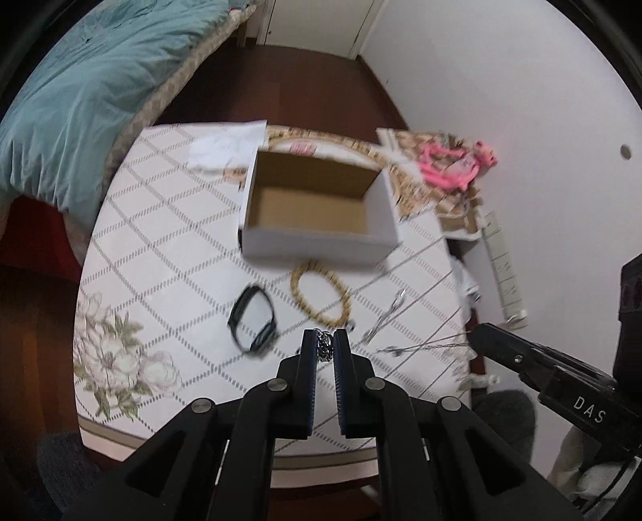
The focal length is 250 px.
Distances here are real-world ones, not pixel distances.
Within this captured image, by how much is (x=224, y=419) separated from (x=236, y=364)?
190 mm

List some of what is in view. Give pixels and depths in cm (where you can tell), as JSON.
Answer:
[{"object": "black smartwatch", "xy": [254, 321], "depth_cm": 26.5}, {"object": "chunky silver chain bracelet", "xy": [323, 348]}, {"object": "teal blanket", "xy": [80, 96]}, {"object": "round table", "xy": [161, 249], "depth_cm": 25.8}, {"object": "pink plush toy", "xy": [454, 168], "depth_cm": 78.2}, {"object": "wooden bead bracelet", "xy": [321, 297]}]

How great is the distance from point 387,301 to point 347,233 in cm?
10.9

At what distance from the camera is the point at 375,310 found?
313 mm

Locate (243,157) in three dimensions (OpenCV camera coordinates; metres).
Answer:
(-0.121, -0.176, 0.334)

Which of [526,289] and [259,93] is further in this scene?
[259,93]

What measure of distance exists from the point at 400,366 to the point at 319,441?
140 mm

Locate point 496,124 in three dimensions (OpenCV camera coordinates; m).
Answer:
(0.673, -0.574, 0.641)

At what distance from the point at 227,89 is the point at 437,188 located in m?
1.243

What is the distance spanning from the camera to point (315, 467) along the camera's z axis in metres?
0.220

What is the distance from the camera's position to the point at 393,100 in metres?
1.305

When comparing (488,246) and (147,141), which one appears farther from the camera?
(488,246)

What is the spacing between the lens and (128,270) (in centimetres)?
23.5

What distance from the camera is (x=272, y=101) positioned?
3.559ft

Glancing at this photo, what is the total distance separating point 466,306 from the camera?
0.752 metres

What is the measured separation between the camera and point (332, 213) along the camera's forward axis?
345 mm

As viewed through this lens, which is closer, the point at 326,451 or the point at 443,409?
the point at 443,409

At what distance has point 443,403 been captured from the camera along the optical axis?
0.066 meters
